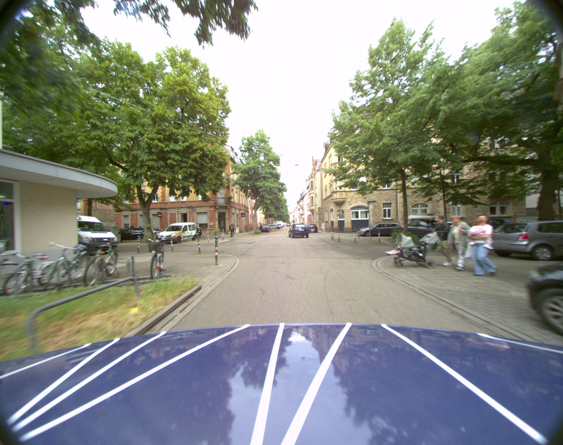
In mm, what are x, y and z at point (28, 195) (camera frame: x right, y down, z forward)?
(-8498, -995, 6621)

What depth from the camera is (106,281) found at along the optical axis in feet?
17.4

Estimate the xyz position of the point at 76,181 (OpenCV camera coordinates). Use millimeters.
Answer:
(-7002, -1474, 6715)

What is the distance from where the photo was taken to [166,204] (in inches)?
1178

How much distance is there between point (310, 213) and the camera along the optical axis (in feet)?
181

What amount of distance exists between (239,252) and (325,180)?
973 inches

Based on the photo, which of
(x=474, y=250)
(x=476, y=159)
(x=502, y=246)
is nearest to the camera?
(x=474, y=250)

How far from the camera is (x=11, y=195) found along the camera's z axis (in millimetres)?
6199

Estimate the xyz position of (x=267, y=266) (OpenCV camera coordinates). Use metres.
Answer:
(-0.56, 1.57, 7.38)

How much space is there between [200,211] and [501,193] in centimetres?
3149

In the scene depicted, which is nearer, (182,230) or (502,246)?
(502,246)

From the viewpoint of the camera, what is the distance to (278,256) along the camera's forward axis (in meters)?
9.49

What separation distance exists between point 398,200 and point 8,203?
28840mm

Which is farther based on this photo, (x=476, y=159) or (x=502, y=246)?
(x=476, y=159)

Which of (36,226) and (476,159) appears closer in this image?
(36,226)

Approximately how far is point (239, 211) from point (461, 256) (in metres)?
32.6

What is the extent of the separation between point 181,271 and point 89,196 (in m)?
6.39

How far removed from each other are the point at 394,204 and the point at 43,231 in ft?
92.3

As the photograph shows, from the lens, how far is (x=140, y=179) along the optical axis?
14.3 meters

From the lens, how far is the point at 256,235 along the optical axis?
86.8 ft

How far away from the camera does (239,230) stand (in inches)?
1319

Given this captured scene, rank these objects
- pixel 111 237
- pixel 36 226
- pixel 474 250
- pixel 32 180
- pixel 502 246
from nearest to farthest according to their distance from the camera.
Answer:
pixel 474 250, pixel 32 180, pixel 36 226, pixel 502 246, pixel 111 237

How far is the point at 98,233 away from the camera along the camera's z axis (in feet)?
37.2
